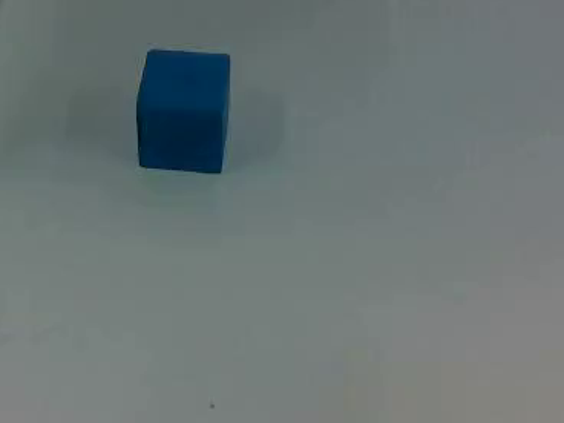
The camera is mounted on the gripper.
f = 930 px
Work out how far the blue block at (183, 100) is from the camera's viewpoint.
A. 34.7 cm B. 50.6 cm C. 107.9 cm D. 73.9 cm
B.
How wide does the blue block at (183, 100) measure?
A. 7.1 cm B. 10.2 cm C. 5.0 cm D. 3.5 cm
C.
